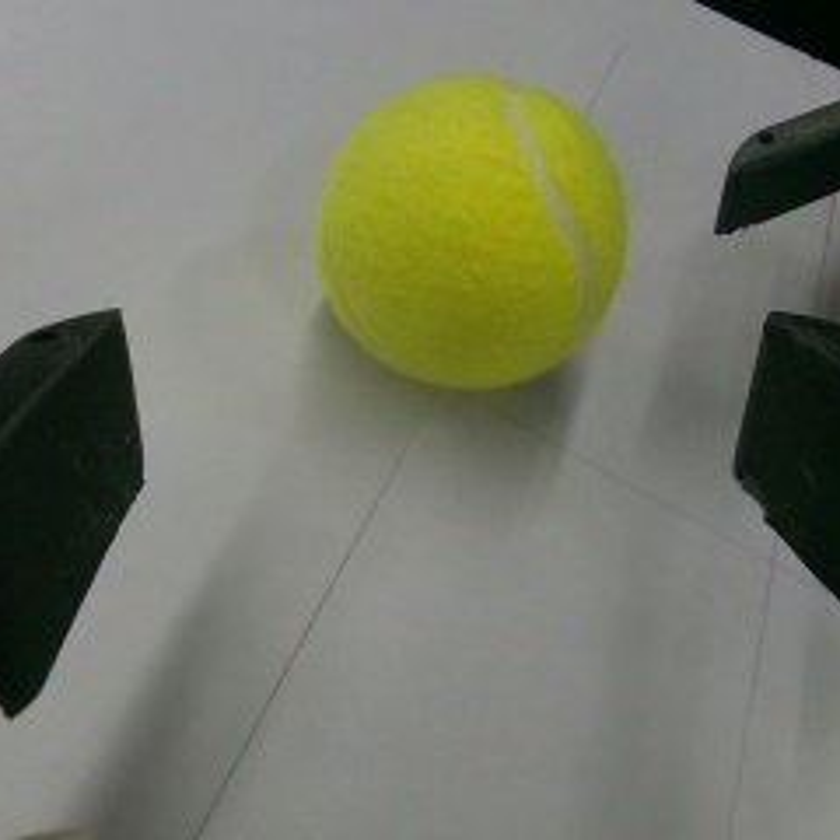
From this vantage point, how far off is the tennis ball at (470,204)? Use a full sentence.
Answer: Looking through the camera, the tennis ball at (470,204) is about 138 millimetres away.
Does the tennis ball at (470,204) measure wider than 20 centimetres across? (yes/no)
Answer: No
